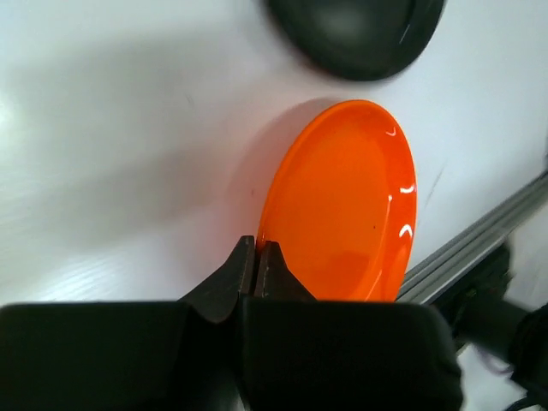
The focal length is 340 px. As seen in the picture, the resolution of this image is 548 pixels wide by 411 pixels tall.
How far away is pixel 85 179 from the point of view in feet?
0.469

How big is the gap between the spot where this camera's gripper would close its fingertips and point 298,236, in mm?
47

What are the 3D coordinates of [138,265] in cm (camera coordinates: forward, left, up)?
(16.5, 6.7, -2.8)

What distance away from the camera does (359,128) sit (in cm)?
19.7

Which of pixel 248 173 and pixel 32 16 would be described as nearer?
pixel 32 16

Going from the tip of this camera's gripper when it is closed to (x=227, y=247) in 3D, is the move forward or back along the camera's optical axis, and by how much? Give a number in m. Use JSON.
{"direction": "forward", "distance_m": 0.041}

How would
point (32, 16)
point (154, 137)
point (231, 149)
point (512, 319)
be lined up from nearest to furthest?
point (32, 16)
point (154, 137)
point (231, 149)
point (512, 319)

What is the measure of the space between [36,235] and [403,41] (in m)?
0.220

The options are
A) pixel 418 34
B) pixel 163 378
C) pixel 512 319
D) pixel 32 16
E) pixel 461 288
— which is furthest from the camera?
pixel 461 288

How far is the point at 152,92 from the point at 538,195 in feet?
1.526

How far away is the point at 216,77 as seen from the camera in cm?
16.2

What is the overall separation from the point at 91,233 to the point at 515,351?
359mm

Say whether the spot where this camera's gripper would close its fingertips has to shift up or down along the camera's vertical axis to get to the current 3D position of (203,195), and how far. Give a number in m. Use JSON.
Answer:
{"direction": "up", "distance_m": 0.023}

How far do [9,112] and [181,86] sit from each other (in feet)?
0.219

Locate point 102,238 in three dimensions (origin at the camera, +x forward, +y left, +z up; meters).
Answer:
(0.153, 0.079, -0.014)

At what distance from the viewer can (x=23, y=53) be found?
122 millimetres

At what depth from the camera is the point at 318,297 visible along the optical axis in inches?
8.35

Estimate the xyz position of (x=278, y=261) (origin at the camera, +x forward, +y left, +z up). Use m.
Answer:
(0.112, -0.002, -0.018)

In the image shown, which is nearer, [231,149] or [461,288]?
[231,149]

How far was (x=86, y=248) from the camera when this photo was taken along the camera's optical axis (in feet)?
0.493

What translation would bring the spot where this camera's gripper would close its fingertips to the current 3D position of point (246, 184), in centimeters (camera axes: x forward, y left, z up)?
(3.7, 0.9, 3.0)

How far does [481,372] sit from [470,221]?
0.811 feet

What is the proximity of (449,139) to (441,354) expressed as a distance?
0.955 ft

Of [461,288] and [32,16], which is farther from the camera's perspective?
[461,288]

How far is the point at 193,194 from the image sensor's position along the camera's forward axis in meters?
0.171

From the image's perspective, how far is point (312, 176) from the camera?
0.188 metres

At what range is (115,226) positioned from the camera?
15.5 cm
